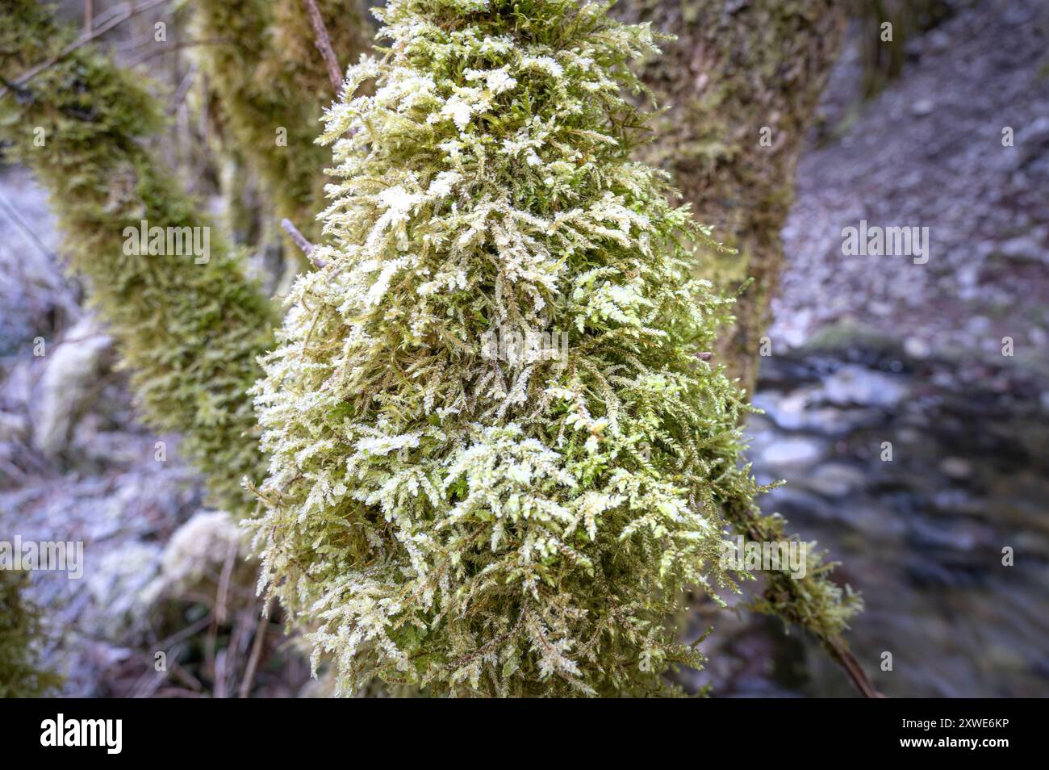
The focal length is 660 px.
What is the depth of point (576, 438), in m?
0.466
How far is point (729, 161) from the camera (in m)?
0.685
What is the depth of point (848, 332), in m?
1.618
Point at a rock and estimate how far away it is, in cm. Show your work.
Location: (69, 385)
Opposite edges: (42, 451), (94, 322)
Size in pixels = sqrt((94 - 42)^2 + (451 - 322)^2) = 139 px
Physical size ≈ 30.0 cm
Depth = focal length * physical size / size in pixels = 660 * 30.0 / 139 = 142.4 cm
